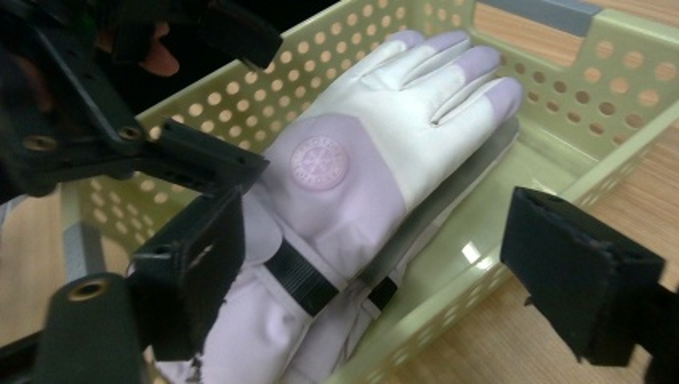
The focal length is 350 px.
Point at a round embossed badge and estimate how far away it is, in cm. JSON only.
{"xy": [319, 162], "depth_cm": 17.6}
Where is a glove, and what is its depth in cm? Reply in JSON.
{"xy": [404, 116], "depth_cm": 18.2}
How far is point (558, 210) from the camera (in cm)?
7.9
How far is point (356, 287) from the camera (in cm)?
18.0
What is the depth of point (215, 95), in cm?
24.2
